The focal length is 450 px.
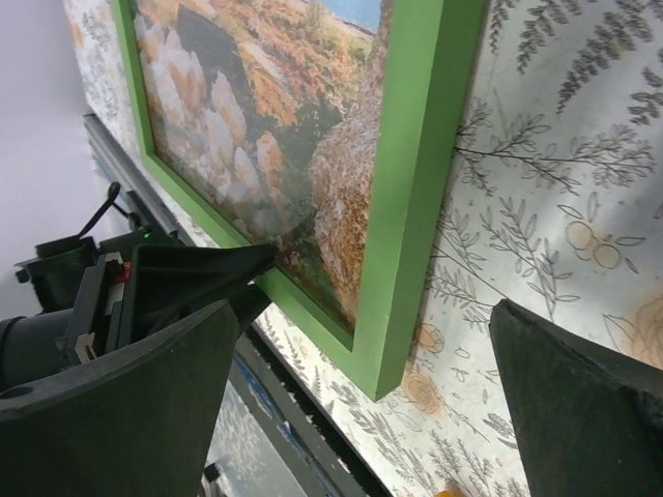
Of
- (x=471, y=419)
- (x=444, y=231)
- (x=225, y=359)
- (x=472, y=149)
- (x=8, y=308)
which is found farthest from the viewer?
(x=8, y=308)

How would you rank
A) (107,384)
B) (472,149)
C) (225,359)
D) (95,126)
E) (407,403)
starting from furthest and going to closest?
1. (95,126)
2. (407,403)
3. (472,149)
4. (225,359)
5. (107,384)

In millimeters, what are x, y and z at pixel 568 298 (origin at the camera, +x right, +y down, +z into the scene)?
(83, 18, 150)

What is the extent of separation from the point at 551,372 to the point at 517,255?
73 millimetres

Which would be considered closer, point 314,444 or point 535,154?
point 535,154

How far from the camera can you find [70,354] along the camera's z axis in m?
0.19

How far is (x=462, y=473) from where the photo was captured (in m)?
0.23

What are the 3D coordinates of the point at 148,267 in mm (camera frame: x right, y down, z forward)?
(-100, 11, 253)

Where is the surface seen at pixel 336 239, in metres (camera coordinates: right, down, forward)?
(0.003, -0.005, 0.237)

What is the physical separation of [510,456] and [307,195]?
0.541 ft

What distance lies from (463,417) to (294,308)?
4.55 inches

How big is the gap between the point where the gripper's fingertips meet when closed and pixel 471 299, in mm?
63

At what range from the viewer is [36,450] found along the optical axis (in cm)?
6.3

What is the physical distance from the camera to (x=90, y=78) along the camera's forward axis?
617mm

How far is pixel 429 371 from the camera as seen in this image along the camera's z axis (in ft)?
0.74

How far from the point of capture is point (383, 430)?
0.940 feet

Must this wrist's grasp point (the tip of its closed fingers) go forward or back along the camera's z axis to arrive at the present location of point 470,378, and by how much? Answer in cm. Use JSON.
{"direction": "forward", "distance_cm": 5.5}

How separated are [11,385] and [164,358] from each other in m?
0.16

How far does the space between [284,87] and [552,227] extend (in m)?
0.15

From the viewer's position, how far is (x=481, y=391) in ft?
0.66

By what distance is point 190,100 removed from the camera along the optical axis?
341 millimetres

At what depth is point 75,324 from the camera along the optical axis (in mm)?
208

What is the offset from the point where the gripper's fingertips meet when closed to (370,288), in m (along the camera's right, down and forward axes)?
(0.008, -0.002, 0.058)

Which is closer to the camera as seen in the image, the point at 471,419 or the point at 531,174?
the point at 531,174

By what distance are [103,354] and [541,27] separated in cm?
20.7

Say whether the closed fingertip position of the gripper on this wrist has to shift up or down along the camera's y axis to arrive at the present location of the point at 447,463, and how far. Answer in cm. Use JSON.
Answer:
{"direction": "down", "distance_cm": 9.9}
